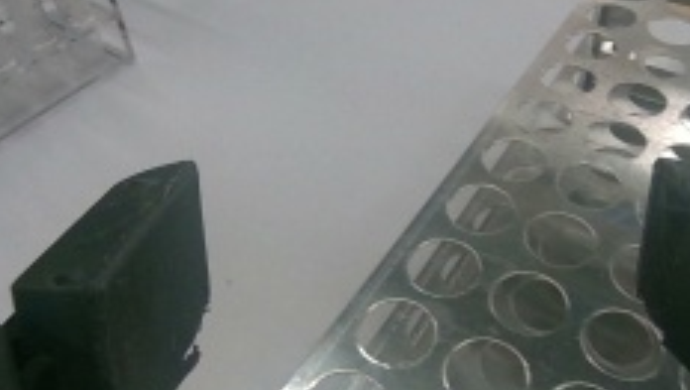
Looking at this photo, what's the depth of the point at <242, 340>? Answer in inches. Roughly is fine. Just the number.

10

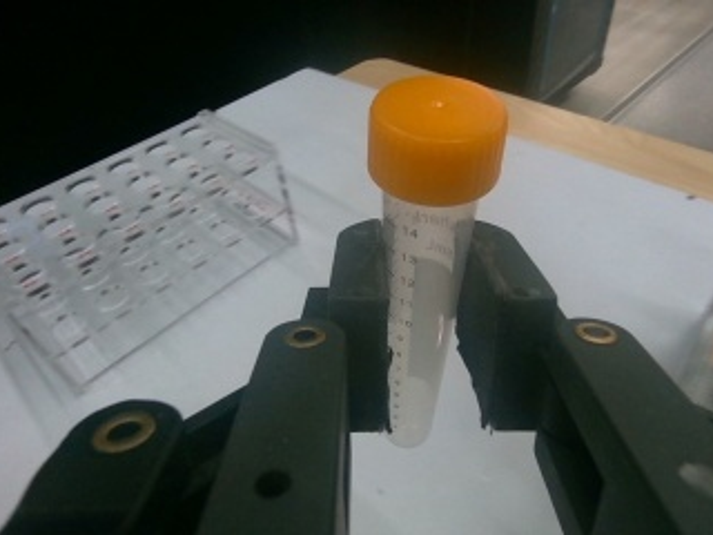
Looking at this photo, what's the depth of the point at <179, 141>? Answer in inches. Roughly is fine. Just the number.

12

